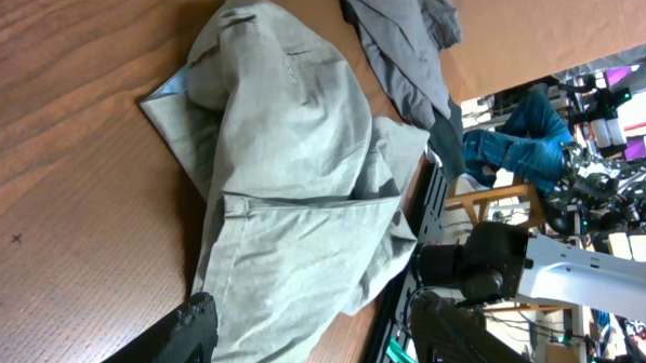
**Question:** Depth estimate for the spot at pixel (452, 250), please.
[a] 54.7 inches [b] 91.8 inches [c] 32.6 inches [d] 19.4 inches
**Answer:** [d] 19.4 inches

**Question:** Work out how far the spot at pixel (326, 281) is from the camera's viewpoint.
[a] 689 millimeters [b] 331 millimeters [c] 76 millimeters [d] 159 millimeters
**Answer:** [b] 331 millimeters

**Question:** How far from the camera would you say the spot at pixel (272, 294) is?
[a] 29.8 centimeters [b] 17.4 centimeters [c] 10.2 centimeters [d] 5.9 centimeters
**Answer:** [a] 29.8 centimeters

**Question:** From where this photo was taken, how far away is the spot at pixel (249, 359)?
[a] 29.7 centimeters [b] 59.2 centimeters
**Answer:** [a] 29.7 centimeters

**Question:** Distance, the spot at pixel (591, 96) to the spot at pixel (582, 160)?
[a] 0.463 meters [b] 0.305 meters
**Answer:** [a] 0.463 meters

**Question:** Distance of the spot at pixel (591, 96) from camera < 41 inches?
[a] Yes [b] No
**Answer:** [b] No

